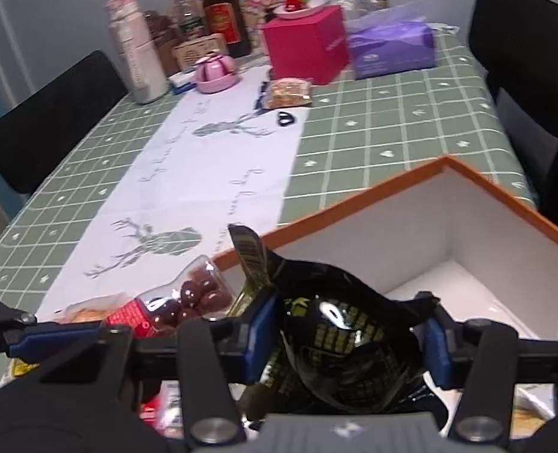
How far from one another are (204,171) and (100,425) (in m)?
0.598

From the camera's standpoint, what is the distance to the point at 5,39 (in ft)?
3.805

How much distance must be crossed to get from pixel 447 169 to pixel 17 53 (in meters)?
1.394

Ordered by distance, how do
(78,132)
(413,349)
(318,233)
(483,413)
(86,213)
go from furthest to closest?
(78,132), (86,213), (318,233), (413,349), (483,413)

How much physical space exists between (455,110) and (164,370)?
0.596 metres

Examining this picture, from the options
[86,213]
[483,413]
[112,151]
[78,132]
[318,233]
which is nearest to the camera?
[483,413]

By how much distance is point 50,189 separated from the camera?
761mm

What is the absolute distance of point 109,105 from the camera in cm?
101.8

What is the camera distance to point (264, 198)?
1.798 feet

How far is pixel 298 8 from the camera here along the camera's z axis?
2.424ft

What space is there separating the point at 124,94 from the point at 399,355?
1.108 m

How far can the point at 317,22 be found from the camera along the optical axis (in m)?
0.703

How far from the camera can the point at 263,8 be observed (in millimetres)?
992

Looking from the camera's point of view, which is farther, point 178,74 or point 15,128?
point 178,74

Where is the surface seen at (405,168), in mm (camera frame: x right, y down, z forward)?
(149, -68, 519)

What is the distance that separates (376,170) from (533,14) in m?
0.393

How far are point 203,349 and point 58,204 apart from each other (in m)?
0.716

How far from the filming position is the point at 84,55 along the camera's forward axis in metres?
1.164

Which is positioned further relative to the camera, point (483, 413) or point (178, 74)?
point (178, 74)

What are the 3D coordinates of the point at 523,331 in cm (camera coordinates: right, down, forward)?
(18.6, 8.5, 30.6)

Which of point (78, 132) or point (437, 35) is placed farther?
point (78, 132)

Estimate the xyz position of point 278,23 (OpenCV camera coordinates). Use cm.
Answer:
(-0.9, -36.3, 75.5)

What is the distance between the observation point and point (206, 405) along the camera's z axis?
0.066 m
